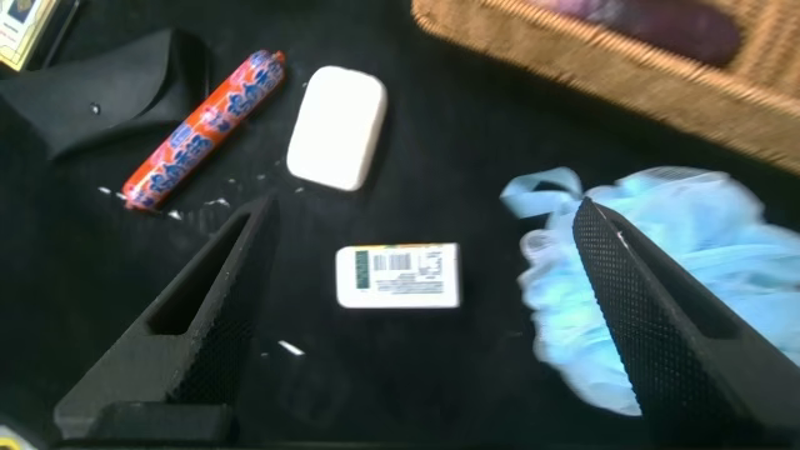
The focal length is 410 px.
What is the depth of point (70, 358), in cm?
35.1
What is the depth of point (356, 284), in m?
0.269
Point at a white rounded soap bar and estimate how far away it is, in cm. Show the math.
Pixel: (343, 108)
Endpoints: (321, 183), (354, 71)
Apparent span = sqrt((354 - 321)^2 + (183 - 71)^2) = 117 px
Physical span ≈ 8.6 cm
Distance from the camera = focal length * physical span / apparent span = 410 * 8.6 / 117 = 30.1 cm
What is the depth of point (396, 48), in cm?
31.5
